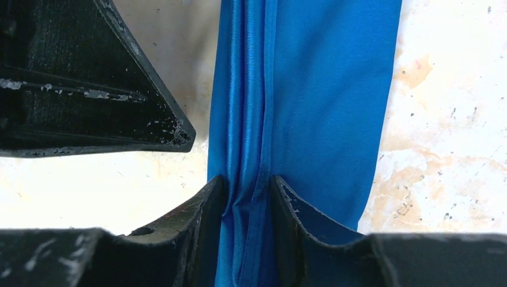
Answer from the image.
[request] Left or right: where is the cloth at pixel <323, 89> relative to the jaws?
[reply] For the cloth at pixel <323, 89>, it's right.
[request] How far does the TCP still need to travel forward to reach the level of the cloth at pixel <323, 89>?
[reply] Around 0.035 m to go.
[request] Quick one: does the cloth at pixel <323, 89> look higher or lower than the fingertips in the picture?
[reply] The cloth at pixel <323, 89> is higher in the picture.
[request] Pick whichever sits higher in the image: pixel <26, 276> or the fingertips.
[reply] In the image, the fingertips appear higher than pixel <26, 276>.
